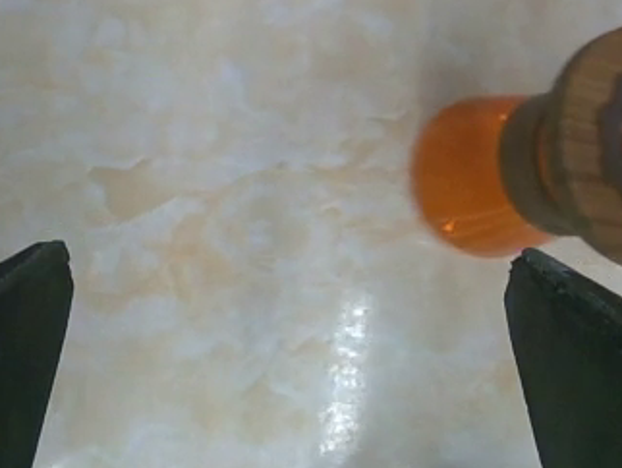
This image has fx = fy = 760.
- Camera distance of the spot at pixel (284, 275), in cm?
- 39.5cm
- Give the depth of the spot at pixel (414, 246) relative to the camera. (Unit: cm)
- 41.8cm
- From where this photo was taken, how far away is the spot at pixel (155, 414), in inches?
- 14.6in
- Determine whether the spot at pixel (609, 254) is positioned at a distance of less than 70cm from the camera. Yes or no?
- Yes
